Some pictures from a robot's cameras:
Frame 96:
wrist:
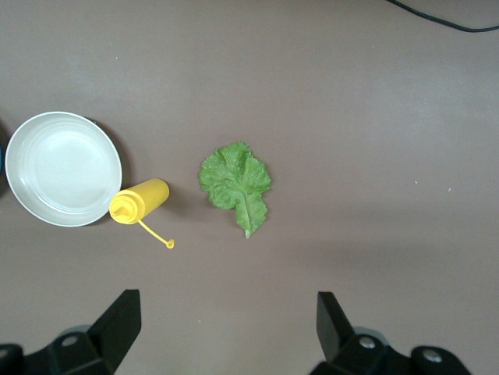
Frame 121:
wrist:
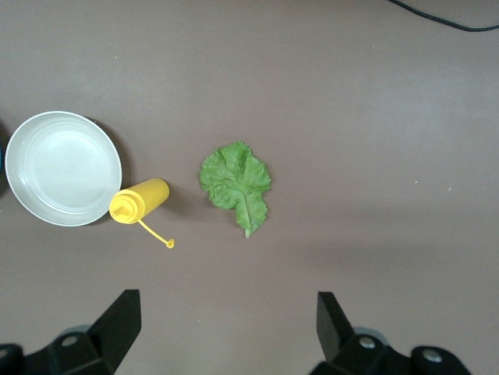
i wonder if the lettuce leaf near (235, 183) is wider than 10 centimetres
yes
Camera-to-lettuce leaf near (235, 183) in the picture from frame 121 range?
approx. 52.8 centimetres
